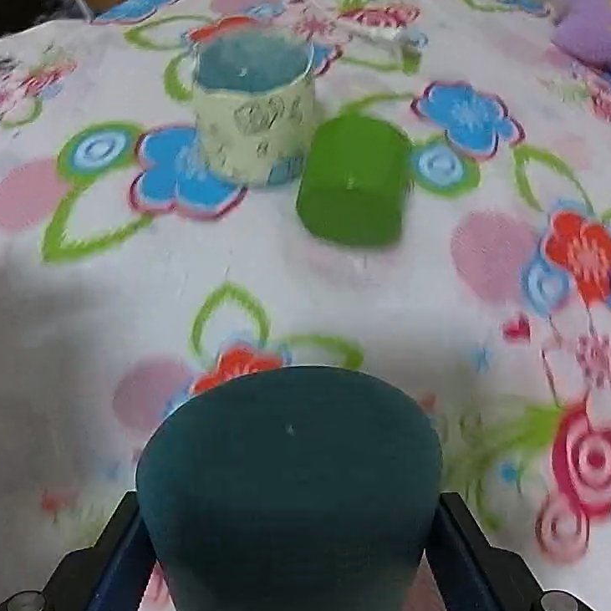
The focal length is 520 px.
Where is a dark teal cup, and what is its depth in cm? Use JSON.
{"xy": [288, 517], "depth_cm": 9.2}
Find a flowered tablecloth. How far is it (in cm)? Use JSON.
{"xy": [47, 334], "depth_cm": 22.9}
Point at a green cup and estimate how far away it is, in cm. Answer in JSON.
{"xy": [351, 179], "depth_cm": 21.1}
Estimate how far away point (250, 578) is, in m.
0.092
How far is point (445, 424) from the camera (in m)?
0.217
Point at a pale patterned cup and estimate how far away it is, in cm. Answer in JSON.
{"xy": [256, 114], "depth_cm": 21.8}
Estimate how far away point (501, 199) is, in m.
0.273
